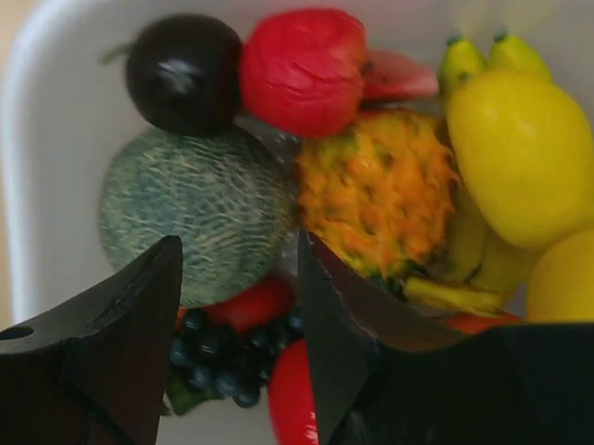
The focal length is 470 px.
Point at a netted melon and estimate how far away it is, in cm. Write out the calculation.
Pixel: (212, 191)
Edges: (99, 218), (291, 216)
Size in the image = √((291 − 99)² + (218 − 216)²) = 192 px
True size ≈ 11.0 cm
Depth = focal length × true size ÷ size in the image = 470 × 11.0 ÷ 192 = 26.9 cm
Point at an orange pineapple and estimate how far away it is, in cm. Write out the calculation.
Pixel: (375, 181)
Edges: (301, 215), (456, 175)
Size in the image = √((456 − 301)² + (215 − 175)²) = 160 px
True size ≈ 9.2 cm
Depth = focal length × true size ÷ size in the image = 470 × 9.2 ÷ 160 = 27.0 cm
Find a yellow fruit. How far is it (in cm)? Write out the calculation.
Pixel: (520, 134)
Edges: (498, 70), (555, 240)
Size in the image = √((555 − 498)² + (240 − 70)²) = 179 px
True size ≈ 9.5 cm
Depth = focal length × true size ÷ size in the image = 470 × 9.5 ÷ 179 = 24.9 cm
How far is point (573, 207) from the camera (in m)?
0.238
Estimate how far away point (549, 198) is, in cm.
23.9
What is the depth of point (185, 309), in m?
0.296
